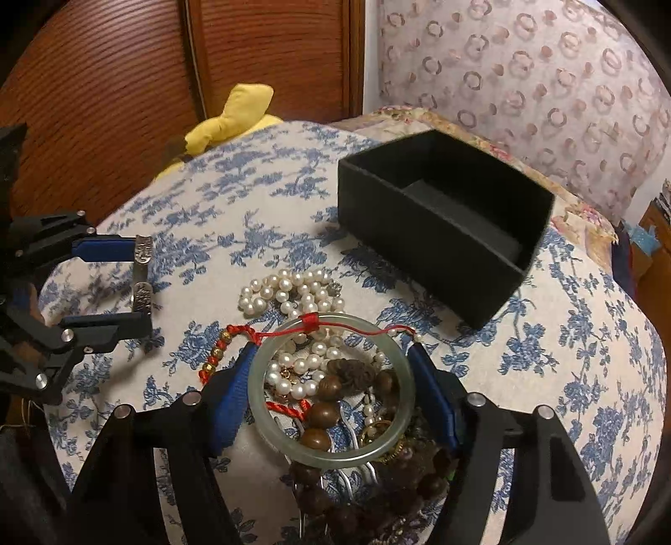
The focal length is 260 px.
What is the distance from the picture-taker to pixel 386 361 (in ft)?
0.44

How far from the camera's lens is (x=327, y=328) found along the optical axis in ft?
0.46

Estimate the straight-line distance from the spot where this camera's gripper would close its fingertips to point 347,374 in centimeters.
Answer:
1.6

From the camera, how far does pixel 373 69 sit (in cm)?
157.5

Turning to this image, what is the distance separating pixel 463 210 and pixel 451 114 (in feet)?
6.35

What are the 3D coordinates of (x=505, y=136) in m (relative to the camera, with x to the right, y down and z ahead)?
(1.244, -1.063, 1.330)

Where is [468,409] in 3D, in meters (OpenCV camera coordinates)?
(0.043, 0.041, 0.068)

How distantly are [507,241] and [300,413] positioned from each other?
211mm

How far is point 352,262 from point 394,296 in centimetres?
3.8

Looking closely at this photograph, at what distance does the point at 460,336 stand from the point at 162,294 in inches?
8.15

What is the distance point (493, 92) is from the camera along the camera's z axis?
3.801 ft

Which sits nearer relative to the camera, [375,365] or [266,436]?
[266,436]

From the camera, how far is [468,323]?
144 mm

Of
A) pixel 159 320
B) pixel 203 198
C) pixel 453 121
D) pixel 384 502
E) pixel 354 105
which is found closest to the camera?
pixel 384 502

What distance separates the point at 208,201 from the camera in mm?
229

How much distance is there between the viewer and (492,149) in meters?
0.94

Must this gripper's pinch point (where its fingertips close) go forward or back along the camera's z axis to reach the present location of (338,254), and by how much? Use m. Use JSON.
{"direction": "forward", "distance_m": 0.051}

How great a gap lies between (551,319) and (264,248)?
0.23 meters

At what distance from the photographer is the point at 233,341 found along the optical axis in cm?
14.2

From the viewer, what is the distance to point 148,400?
0.376ft

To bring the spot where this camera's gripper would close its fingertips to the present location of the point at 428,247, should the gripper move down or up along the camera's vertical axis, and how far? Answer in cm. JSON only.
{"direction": "up", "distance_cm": 5.6}

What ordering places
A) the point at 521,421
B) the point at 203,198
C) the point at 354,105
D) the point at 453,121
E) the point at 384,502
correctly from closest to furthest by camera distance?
the point at 521,421
the point at 384,502
the point at 203,198
the point at 354,105
the point at 453,121

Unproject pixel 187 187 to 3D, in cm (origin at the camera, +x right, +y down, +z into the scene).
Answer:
(-17.1, -11.2, 25.2)

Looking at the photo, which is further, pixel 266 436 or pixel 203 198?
pixel 203 198

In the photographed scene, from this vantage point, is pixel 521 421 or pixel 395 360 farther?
pixel 395 360

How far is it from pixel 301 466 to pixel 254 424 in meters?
0.04

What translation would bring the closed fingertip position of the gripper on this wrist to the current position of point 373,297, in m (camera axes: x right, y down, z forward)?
(0.023, -0.028, 0.030)
